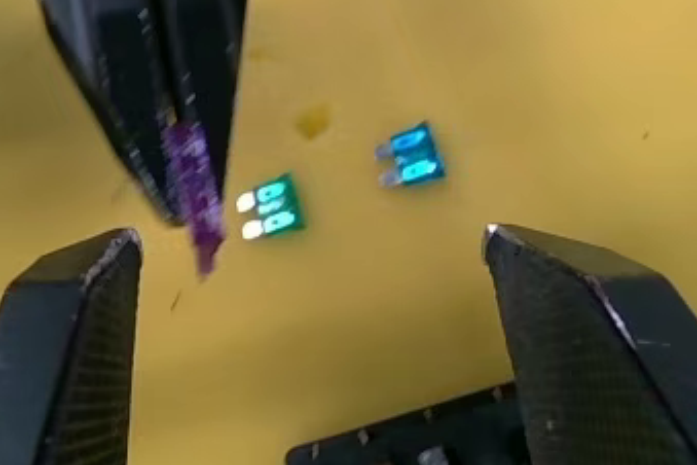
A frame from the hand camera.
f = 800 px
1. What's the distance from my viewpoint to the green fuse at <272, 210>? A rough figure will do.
9 inches
